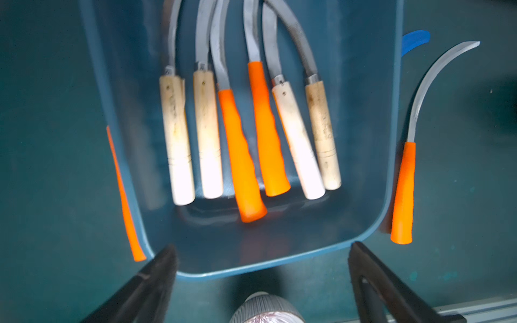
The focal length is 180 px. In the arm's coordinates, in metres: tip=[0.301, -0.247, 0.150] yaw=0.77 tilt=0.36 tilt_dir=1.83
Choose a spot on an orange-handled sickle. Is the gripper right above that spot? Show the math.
Orange-handled sickle: pixel (277, 184)
Spot straight below the gripper: (238, 188)
Gap right in the picture ≈ 0.047 m
Gap up in the picture ≈ 0.002 m
Picture right, in the arm's axes = (cos(yaw), sin(yaw)) = (cos(0.77), sin(0.77)) = (0.718, 0.696)
Picture up, in the arm's axes = (-sin(yaw), cos(yaw)) = (-0.696, 0.718)
Move = gap right · picture right + gap up · picture up = 0.047 · (0.718, 0.696) + 0.002 · (-0.696, 0.718) = (0.032, 0.034) m
Goal = tip + move = (0.301, -0.247) + (0.032, 0.034) = (0.333, -0.213) m
Length of the move = √(0.032² + 0.034²) = 0.047 m
Lined up (within 0.02 m)? 0.047 ≥ 0.02, so no
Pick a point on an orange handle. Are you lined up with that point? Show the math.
Orange handle: pixel (252, 207)
Spot straight below the gripper: (238, 188)
Gap right in the picture ≈ 0.015 m
Gap up in the picture ≈ -0.022 m
Picture right, in the arm's axes = (cos(yaw), sin(yaw)) = (cos(0.77), sin(0.77)) = (0.718, 0.696)
Picture up, in the arm's axes = (-sin(yaw), cos(yaw)) = (-0.696, 0.718)
Move = gap right · picture right + gap up · picture up = 0.015 · (0.718, 0.696) + (-0.022) · (-0.696, 0.718) = (0.026, -0.005) m
Goal = tip + move = (0.301, -0.247) + (0.026, -0.005) = (0.327, -0.252) m
Length of the move = √(0.026² + (-0.005)²) = 0.026 m
Lined up (within 0.02 m)? 0.026 ≥ 0.02, so no
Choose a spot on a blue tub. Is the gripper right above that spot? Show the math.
Blue tub: pixel (352, 29)
Spot straight below the gripper: (238, 188)
Gap right in the picture ≈ 0.116 m
Gap up in the picture ≈ 0.156 m
Picture right, in the arm's axes = (cos(yaw), sin(yaw)) = (cos(0.77), sin(0.77)) = (0.718, 0.696)
Picture up, in the arm's axes = (-sin(yaw), cos(yaw)) = (-0.696, 0.718)
Move = gap right · picture right + gap up · picture up = 0.116 · (0.718, 0.696) + 0.156 · (-0.696, 0.718) = (-0.025, 0.193) m
Goal = tip + move = (0.301, -0.247) + (-0.025, 0.193) = (0.276, -0.054) m
Length of the move = √((-0.025)² + 0.193²) = 0.195 m
Lined up (within 0.02 m)? 0.195 ≥ 0.02, so no
